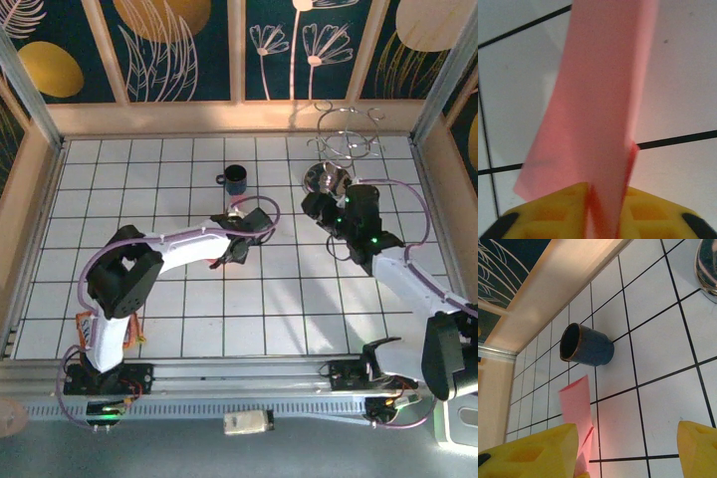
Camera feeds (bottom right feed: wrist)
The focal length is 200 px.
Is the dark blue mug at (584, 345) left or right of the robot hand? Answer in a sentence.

To grasp the dark blue mug at (584, 345), the jaws have to slide left.

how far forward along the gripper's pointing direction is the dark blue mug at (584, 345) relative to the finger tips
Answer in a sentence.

Counting only the direction the gripper points, the dark blue mug at (584, 345) is ahead of the jaw tips by 22.1 cm.

